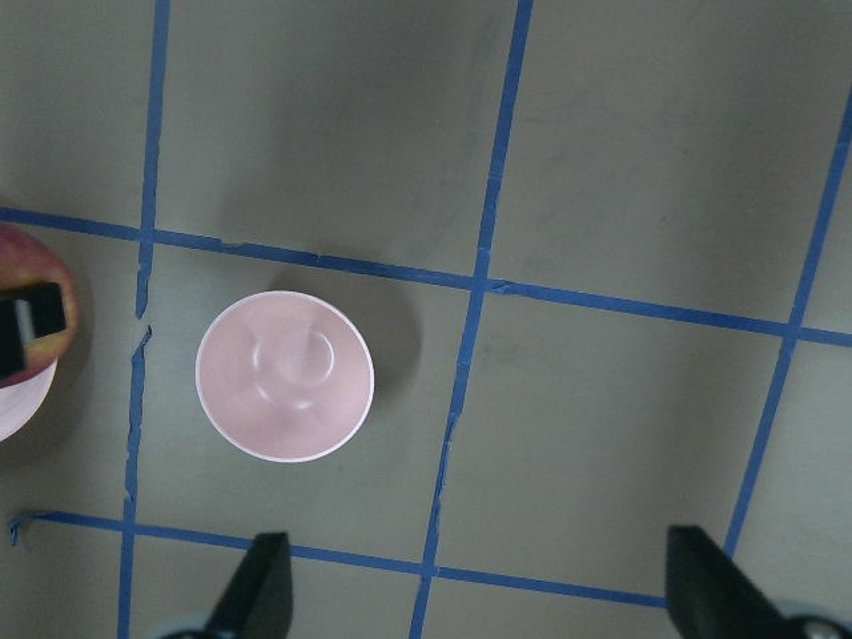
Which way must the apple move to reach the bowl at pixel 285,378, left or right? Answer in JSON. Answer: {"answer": "right"}
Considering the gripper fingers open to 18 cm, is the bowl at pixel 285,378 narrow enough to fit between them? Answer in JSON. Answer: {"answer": true}
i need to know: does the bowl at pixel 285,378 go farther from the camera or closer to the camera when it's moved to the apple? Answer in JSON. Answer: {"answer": "closer"}
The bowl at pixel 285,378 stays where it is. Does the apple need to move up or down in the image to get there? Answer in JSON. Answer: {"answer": "down"}
